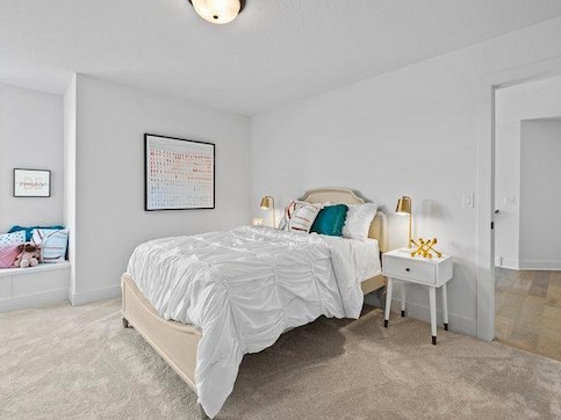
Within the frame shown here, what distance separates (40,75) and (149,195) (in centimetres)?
163

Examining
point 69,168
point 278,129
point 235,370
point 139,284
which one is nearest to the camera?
point 235,370

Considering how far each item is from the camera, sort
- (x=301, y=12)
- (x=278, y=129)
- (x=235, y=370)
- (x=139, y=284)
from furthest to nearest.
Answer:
(x=278, y=129) > (x=139, y=284) > (x=301, y=12) > (x=235, y=370)

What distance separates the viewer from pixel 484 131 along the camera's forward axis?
252 centimetres

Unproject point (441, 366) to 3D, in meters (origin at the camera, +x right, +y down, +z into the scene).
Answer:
(1.09, 1.05, 2.14)

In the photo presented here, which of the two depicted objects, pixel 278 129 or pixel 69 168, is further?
pixel 278 129

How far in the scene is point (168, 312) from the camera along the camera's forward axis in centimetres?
200

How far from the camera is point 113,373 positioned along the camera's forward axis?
211cm

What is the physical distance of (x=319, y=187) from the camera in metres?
3.82

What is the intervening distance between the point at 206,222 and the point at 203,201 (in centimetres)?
30

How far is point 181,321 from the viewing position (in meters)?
1.92

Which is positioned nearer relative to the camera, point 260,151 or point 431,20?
point 431,20

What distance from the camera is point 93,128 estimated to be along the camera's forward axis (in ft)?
11.1

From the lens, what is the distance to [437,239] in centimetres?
284

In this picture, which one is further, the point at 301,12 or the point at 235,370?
the point at 301,12

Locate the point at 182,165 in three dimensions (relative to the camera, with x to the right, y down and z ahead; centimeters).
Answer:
(-127, -59, 414)

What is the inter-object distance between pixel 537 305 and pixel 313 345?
8.20ft

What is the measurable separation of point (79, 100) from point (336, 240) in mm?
2953

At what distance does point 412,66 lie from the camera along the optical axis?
2973 mm

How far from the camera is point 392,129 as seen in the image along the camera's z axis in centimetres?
314

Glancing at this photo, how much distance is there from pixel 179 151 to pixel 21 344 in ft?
8.17

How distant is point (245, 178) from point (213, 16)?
299 cm

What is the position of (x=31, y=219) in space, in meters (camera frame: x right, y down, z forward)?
(-2.97, 0.11, 3.84)
